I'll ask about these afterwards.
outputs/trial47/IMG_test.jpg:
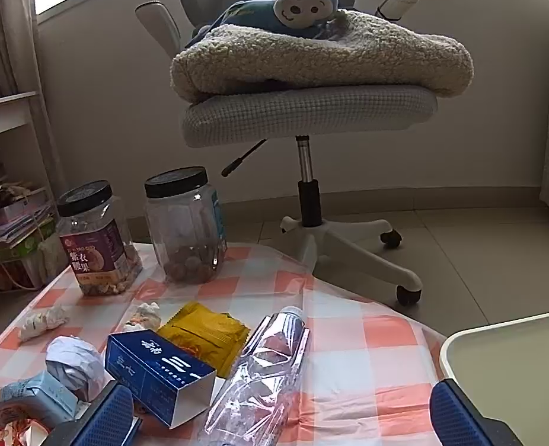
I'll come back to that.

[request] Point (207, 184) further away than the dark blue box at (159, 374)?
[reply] Yes.
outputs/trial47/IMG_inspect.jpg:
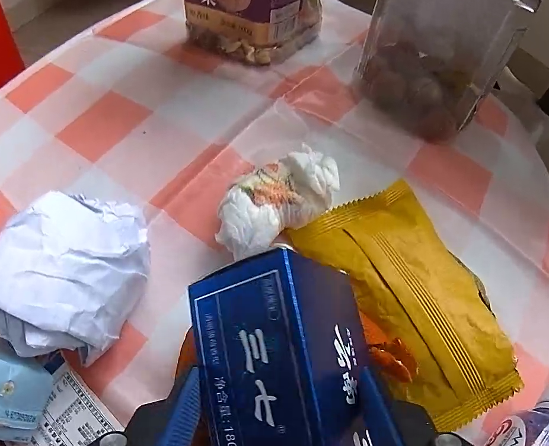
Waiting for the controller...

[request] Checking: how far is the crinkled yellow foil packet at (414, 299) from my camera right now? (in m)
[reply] Depth: 0.16 metres.
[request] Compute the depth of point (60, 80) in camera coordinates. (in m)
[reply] Estimated at 0.27 metres.
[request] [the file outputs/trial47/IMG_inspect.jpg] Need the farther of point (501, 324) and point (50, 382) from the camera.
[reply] Point (501, 324) is the farther one.
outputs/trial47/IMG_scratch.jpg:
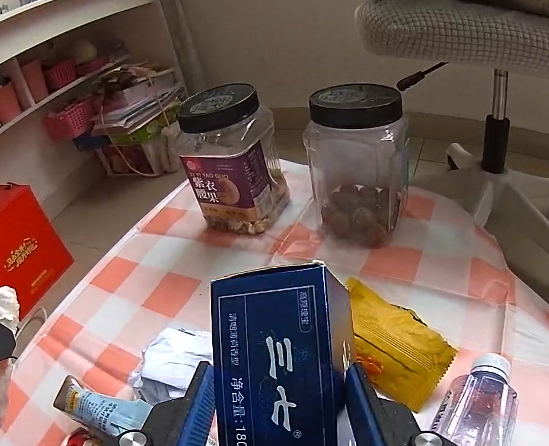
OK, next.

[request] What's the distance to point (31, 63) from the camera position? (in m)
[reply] It's about 0.95 metres away.
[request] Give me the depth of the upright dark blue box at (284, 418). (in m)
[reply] Roughly 0.10 metres.
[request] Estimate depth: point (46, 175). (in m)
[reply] Somewhere near 1.25 metres.
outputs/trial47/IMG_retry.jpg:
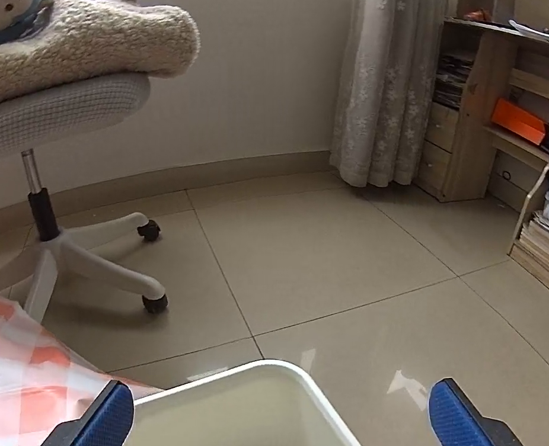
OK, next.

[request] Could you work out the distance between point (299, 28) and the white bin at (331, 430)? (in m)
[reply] Straight line: 1.29 metres.
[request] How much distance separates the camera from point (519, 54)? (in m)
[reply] Around 1.11 metres.
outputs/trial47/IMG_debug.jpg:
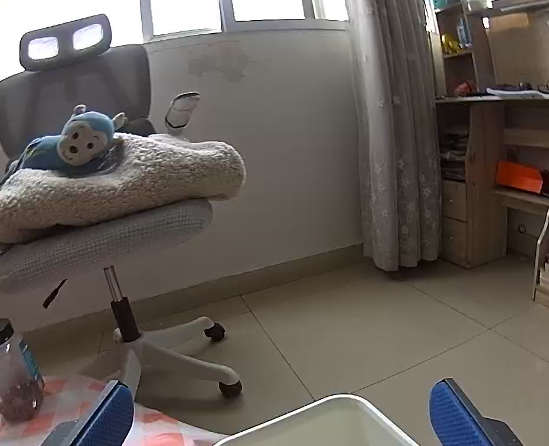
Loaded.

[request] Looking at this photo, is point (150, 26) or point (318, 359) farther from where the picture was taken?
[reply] Point (150, 26) is farther.
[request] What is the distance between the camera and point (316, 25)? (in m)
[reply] About 1.42 metres from the camera.
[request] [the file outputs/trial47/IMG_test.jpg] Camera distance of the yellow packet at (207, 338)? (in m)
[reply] It's roughly 0.37 metres from the lens.
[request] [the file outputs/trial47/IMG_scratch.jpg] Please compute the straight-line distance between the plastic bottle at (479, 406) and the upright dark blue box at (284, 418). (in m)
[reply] Close to 0.17 metres.
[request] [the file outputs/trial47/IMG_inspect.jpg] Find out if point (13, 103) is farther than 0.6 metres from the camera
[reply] No.
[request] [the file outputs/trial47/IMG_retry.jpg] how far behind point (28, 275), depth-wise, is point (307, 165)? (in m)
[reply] 0.75 metres.
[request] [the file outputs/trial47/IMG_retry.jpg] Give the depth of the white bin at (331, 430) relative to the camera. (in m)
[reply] Estimated at 0.28 metres.
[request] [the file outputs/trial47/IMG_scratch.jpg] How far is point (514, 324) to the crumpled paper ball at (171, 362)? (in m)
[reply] Roughly 0.29 metres in a straight line.
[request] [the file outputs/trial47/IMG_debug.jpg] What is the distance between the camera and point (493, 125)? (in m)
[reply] Roughly 1.31 metres from the viewpoint.
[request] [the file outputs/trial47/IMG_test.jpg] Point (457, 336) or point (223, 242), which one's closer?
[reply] Point (457, 336) sits closer.
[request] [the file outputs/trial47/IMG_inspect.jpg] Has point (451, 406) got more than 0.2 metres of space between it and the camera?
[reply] No.
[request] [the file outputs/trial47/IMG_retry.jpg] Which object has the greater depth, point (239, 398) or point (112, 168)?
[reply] Looks like point (112, 168).
